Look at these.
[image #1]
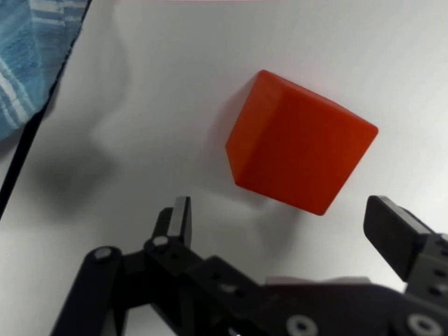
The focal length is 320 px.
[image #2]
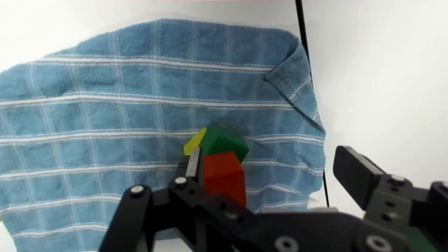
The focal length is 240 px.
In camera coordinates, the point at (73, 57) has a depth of 29.7 centimetres.
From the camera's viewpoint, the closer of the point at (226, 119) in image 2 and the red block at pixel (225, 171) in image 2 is the red block at pixel (225, 171) in image 2.
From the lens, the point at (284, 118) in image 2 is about 40.5 centimetres away.
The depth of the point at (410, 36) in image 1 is 17.5 centimetres.
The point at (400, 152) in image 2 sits 49.1 centimetres from the camera.
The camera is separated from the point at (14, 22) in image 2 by 28.7 centimetres.
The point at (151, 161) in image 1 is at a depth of 19.1 centimetres.
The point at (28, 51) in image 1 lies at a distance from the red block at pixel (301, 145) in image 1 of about 14.1 centimetres.
